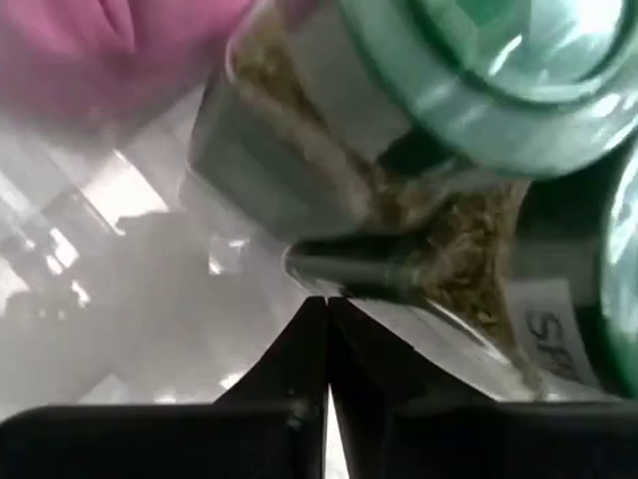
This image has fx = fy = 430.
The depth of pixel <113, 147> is 132 mm.
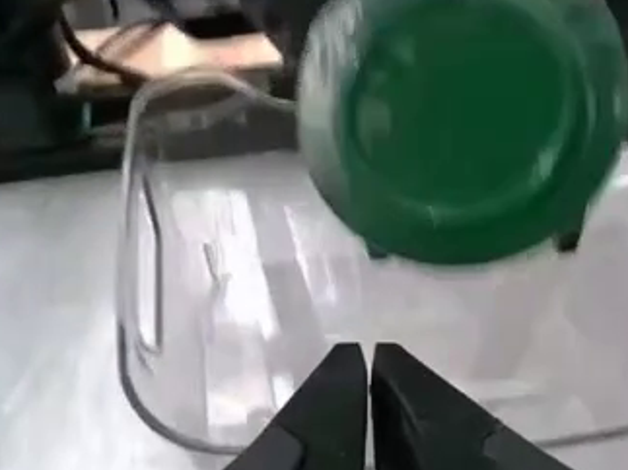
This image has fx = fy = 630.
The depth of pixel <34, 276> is 317 mm.
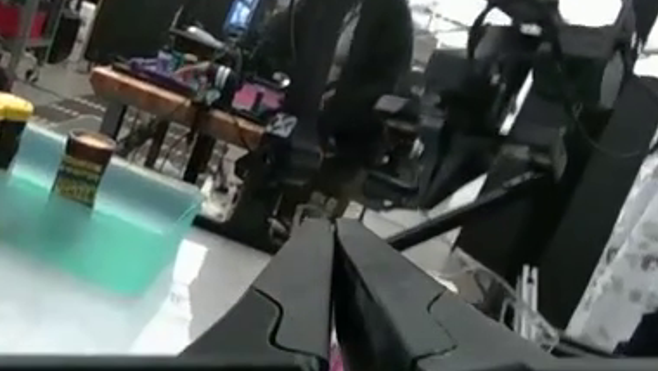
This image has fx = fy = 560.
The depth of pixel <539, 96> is 550 mm.
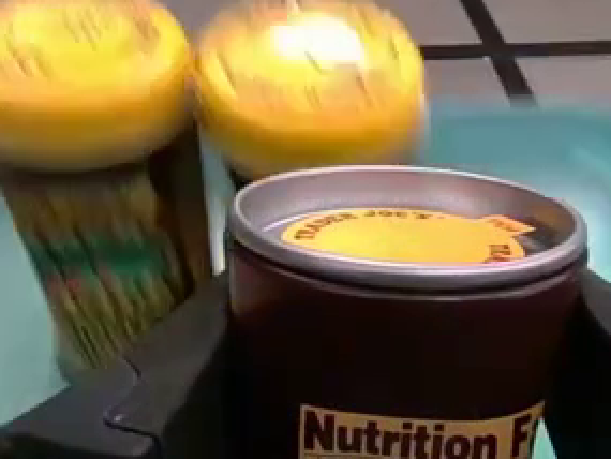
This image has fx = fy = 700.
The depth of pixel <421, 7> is 2031 mm.
